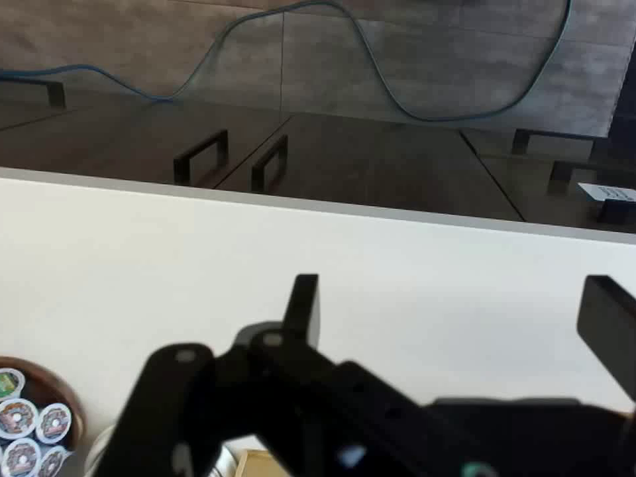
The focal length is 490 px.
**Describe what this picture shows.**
A black gripper is held over a white countertop with a bowl of coffee pods at the lower left, and beyond the counter's edge are dark cabinets with black handles and a blue cable lying on the floor.

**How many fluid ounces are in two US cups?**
16 fluid ounces

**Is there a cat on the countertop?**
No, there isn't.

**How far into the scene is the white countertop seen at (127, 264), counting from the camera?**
629 mm.

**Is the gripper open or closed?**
The gripper is open, with a wide gap between its fingers.

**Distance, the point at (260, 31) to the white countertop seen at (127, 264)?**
1419 mm.

